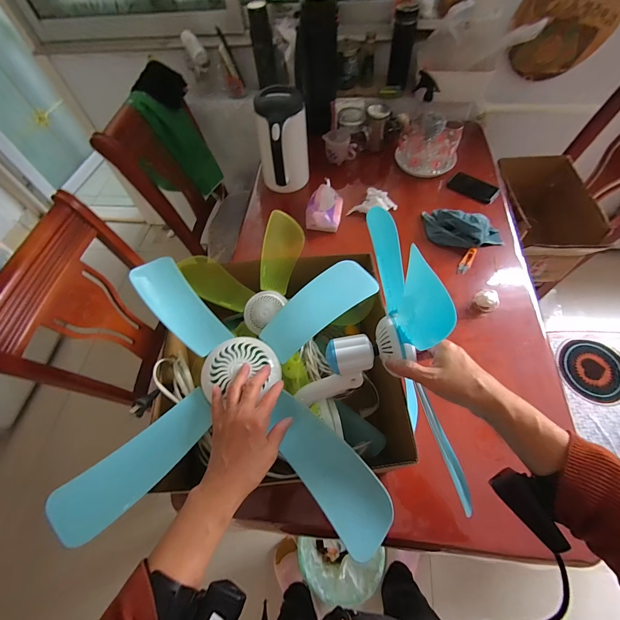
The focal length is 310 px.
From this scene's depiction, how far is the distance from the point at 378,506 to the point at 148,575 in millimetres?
253

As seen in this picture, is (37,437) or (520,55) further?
(37,437)

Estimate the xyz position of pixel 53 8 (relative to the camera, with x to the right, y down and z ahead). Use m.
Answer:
(-0.886, -1.043, 1.075)

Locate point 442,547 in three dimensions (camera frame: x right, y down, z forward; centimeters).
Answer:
(23.0, 41.2, 53.9)

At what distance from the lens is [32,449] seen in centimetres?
137.8

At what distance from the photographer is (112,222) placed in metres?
1.872

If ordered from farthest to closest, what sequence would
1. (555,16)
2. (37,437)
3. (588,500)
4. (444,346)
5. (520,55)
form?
(37,437), (520,55), (555,16), (444,346), (588,500)

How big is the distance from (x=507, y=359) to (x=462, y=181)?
566mm

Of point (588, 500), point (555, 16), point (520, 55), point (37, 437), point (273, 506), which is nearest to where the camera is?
point (588, 500)

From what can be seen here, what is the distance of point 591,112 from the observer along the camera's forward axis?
1.004m

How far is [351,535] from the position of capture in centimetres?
37.1

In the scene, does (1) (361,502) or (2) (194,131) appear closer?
(1) (361,502)

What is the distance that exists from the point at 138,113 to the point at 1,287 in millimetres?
619

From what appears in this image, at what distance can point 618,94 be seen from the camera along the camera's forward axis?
93.0 cm

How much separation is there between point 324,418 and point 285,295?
0.225m

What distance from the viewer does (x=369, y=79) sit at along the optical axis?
1.079 meters

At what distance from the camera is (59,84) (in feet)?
4.040

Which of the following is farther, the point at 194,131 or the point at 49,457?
the point at 49,457

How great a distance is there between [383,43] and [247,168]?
0.629 metres

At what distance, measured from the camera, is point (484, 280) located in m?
0.778

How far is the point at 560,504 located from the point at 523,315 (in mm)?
535

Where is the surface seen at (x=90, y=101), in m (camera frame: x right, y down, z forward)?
(-0.920, -0.874, 1.305)

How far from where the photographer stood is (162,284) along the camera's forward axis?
0.505 m
